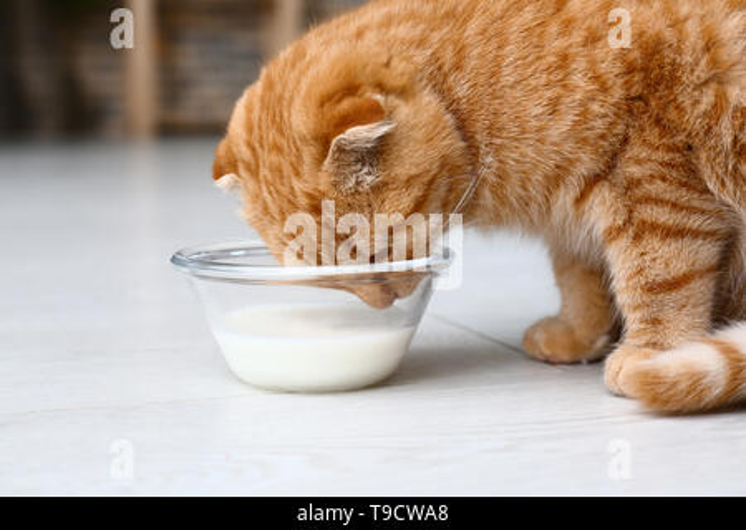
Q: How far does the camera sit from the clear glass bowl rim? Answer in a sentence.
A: The z-distance from the camera to the clear glass bowl rim is 625 millimeters.
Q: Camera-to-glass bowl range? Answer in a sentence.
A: The glass bowl lies at roughly 672 millimeters from the camera.
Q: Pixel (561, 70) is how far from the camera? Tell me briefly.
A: The distance from the camera to pixel (561, 70) is 667 millimeters.
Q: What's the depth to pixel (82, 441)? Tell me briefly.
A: The z-distance from the camera to pixel (82, 441) is 596 millimeters.
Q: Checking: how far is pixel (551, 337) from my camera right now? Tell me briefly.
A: The camera is separated from pixel (551, 337) by 725 millimeters.
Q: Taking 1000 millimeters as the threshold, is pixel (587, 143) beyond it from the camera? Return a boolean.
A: false
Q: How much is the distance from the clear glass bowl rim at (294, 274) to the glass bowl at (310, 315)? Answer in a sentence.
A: A string stretched from the clear glass bowl rim at (294, 274) to the glass bowl at (310, 315) would measure 51 millimeters.
